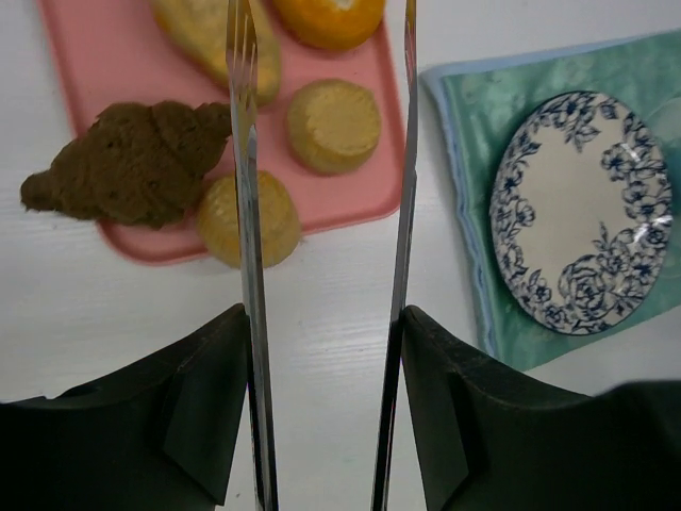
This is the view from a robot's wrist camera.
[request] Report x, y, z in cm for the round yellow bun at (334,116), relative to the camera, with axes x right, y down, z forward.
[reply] (-0.6, -9.4, 26.8)
